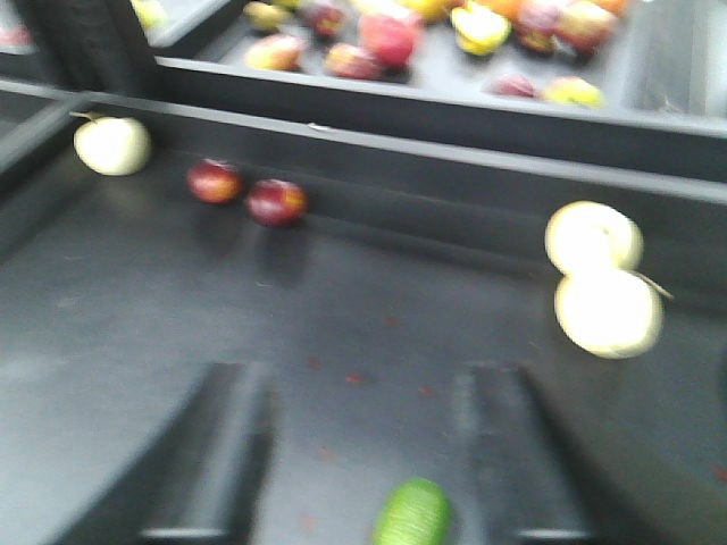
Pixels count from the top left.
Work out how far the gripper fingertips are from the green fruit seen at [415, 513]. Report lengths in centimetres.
34.9
